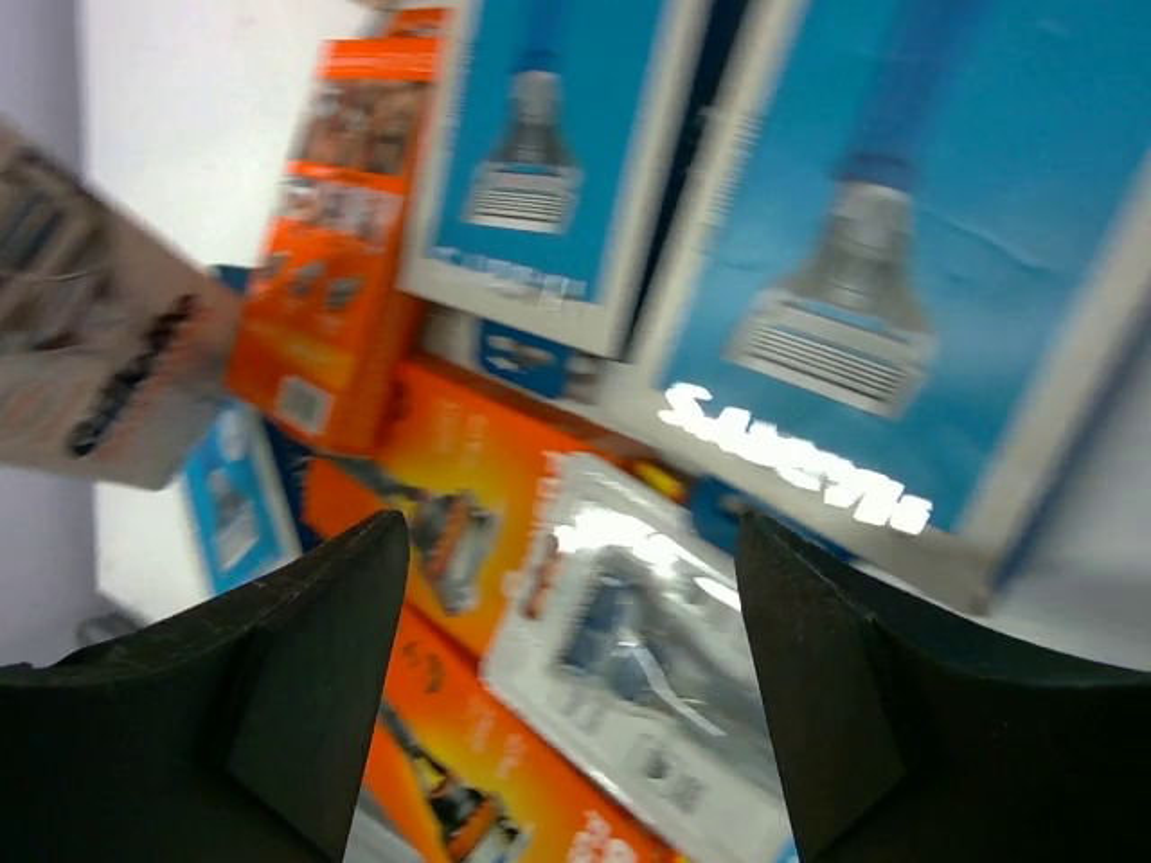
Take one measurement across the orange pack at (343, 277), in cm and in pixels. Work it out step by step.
Real span ~ 17.1 cm
Opposite edges: (297, 432), (416, 38)
Apparent span = sqrt((416 - 297)**2 + (432 - 38)**2) = 412 px
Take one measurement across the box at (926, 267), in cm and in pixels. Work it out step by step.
Real span ~ 11.1 cm
Opposite edges: (695, 182), (1130, 343)
Apparent span = sqrt((1130 - 695)**2 + (343 - 182)**2) = 464 px
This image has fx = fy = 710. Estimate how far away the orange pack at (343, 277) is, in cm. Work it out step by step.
Depth = focal length * real span / apparent span = 710 * 17.1 / 412 = 29.5 cm
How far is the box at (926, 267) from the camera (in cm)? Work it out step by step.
Depth = focal length * real span / apparent span = 710 * 11.1 / 464 = 17.0 cm
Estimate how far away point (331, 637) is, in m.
0.105
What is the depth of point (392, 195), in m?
0.284
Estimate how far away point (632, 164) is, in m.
0.215
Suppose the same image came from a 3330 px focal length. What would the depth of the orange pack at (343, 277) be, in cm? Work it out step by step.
Depth = focal length * real span / apparent span = 3330 * 17.1 / 412 = 138.2 cm
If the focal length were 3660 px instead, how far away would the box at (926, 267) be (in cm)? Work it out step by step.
Depth = focal length * real span / apparent span = 3660 * 11.1 / 464 = 87.6 cm
